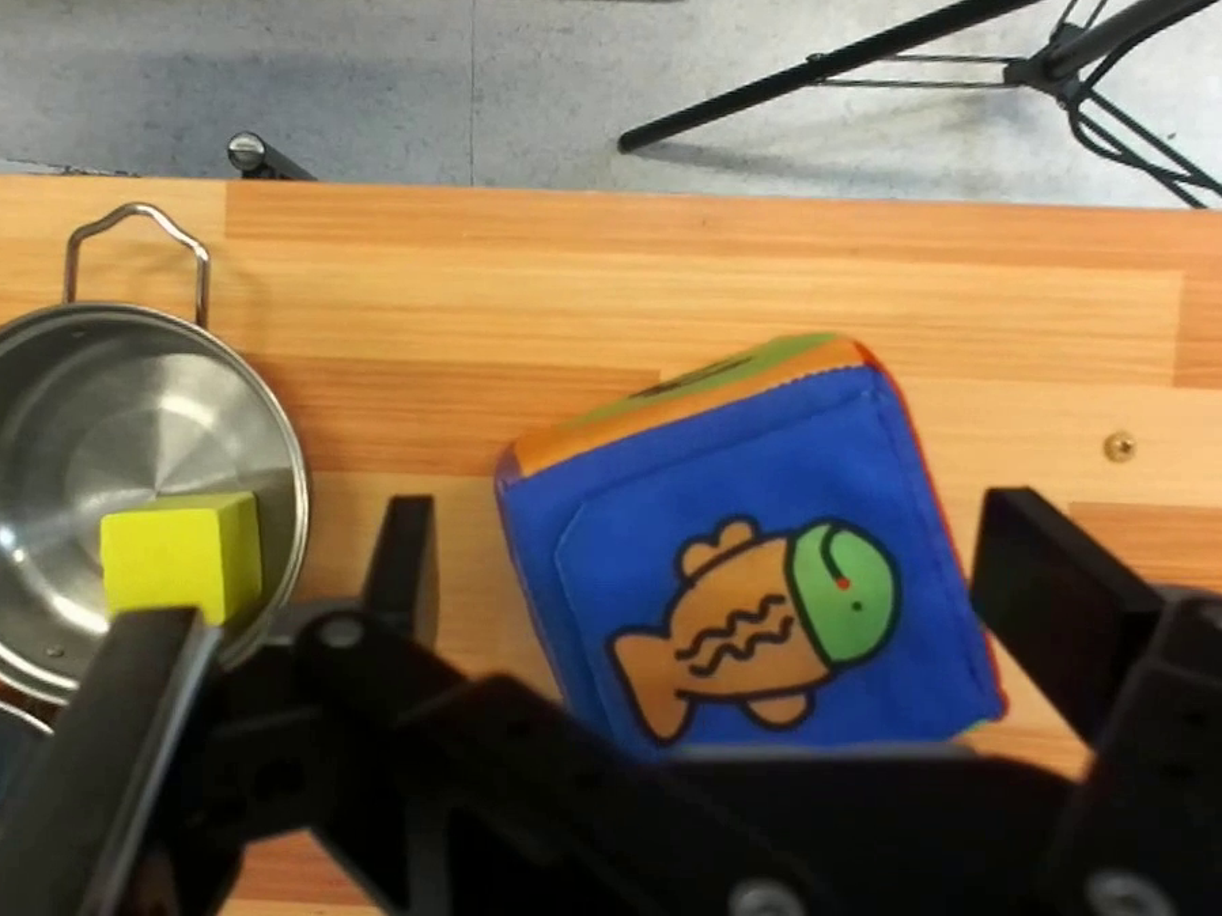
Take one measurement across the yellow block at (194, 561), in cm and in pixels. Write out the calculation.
Actual size ~ 4.1 cm
Edge pixels: (102, 568), (263, 556)
Size in pixels = sqrt((263 - 102)**2 + (568 - 556)**2) = 161 px
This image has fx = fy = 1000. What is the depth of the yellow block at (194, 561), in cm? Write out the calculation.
Distance from the camera = focal length * actual size / size in pixels = 1000 * 4.1 / 161 = 25.5 cm
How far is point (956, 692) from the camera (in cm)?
19.3
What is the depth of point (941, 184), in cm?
85.6
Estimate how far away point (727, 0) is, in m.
0.839
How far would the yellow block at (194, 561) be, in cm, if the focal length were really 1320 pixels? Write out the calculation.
Distance from the camera = focal length * actual size / size in pixels = 1320 * 4.1 / 161 = 33.6 cm
